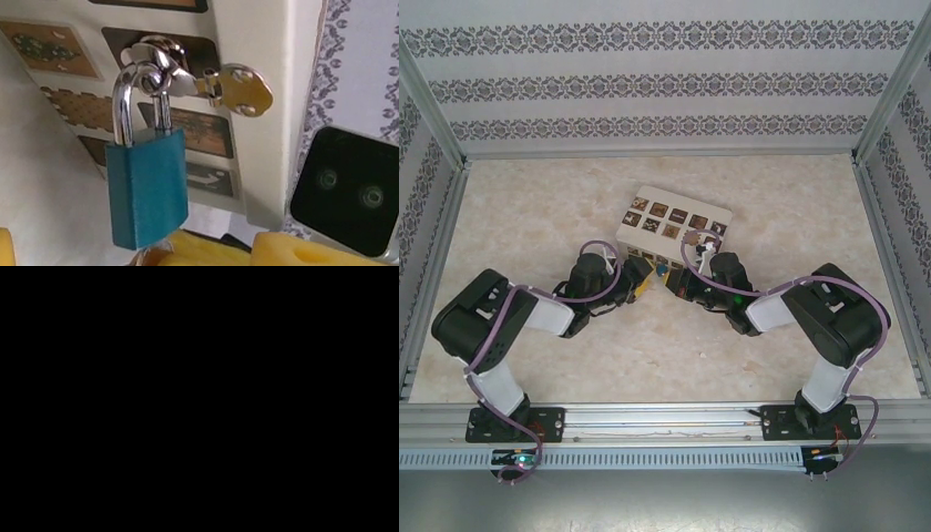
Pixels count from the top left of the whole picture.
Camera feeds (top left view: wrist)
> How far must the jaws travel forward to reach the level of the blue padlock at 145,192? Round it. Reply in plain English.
To be level with the blue padlock at 145,192, the gripper must still advance 2 centimetres.
